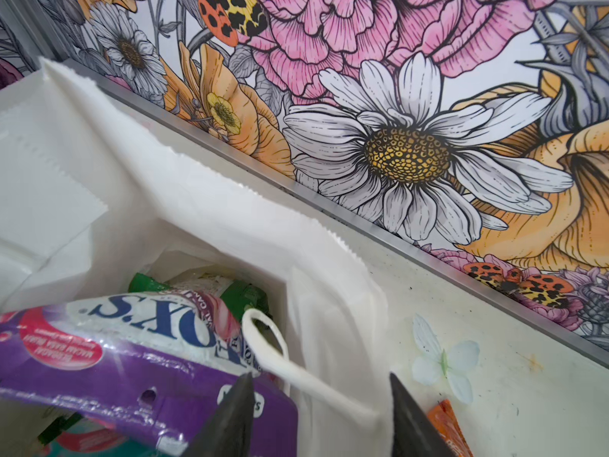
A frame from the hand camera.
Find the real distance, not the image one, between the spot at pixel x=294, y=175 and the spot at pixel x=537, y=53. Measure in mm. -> 326 millimeters
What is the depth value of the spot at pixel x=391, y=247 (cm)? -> 42.0 centimeters
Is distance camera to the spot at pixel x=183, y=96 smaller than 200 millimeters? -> nope
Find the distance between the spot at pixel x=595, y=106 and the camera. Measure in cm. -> 20.5 centimeters
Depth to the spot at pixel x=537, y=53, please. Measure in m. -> 0.202 meters
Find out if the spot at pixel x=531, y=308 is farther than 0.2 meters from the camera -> yep
